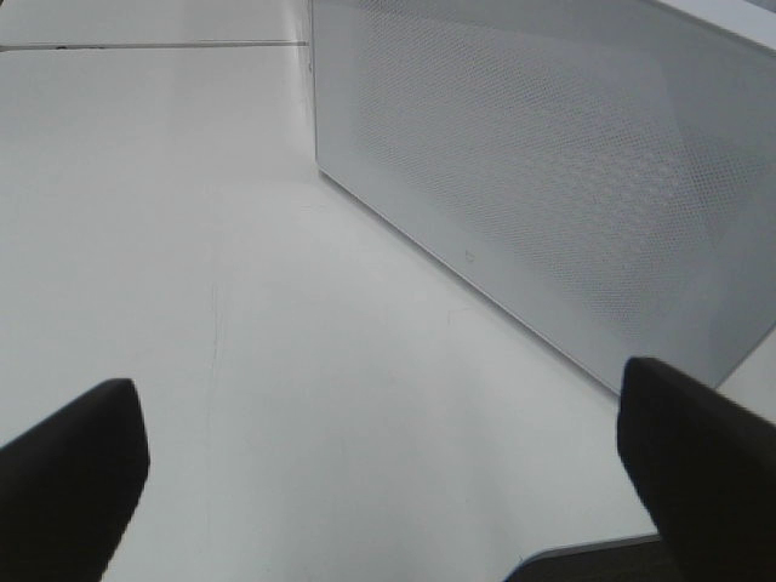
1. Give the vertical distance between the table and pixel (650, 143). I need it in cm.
18.5 cm
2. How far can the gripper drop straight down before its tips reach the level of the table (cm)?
24.8 cm
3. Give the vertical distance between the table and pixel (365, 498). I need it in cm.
0.0 cm
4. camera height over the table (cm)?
35.9 cm
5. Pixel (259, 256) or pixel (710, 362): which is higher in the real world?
pixel (710, 362)
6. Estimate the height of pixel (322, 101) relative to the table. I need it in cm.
8.2 cm
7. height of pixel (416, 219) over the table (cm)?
3.1 cm
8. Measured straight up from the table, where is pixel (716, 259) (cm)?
14.7 cm
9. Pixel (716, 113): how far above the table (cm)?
21.4 cm
